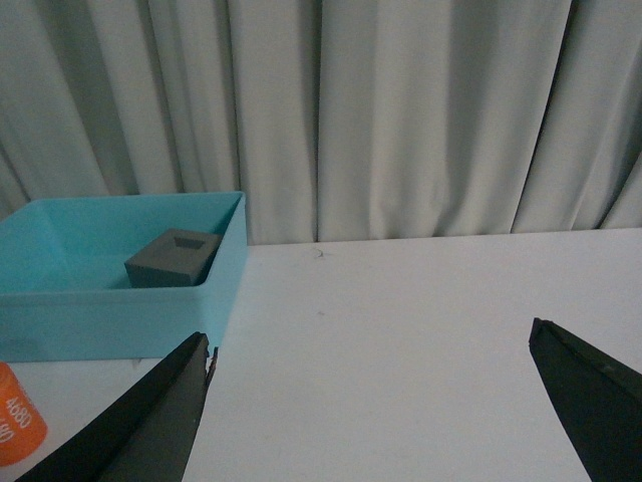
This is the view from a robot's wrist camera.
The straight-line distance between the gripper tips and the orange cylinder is 38.3 cm.
